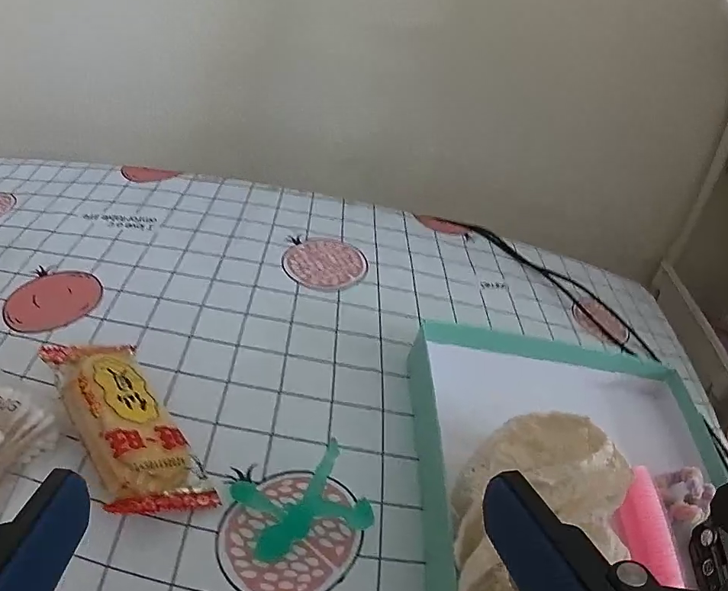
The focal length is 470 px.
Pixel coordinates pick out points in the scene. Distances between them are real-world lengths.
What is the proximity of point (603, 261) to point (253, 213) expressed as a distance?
0.46 meters

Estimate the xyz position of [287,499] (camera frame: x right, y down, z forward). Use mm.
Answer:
(-34, 95, 201)

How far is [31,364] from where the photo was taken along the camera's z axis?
216mm

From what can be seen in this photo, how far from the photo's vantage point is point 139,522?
0.17m

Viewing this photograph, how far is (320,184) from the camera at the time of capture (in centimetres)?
52.9

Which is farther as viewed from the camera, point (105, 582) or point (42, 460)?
point (42, 460)

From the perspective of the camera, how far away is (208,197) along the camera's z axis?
1.319ft

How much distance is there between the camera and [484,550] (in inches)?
6.20

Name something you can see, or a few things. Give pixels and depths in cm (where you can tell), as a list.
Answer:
- cream lace cloth [546,464]
- teal-rimmed white tray [427,426]: 23.3 cm
- yellow snack packet [126,419]: 17.6 cm

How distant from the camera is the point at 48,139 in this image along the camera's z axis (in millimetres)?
471

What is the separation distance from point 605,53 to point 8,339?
605 mm

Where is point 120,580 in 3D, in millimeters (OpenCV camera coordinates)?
(-96, 117, 146)

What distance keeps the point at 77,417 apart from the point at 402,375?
0.19 meters

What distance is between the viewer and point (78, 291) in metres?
0.27

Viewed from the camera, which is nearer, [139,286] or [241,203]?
[139,286]

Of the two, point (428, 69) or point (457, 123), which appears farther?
point (457, 123)

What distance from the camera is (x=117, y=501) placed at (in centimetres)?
15.2

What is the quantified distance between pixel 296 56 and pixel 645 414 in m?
0.46
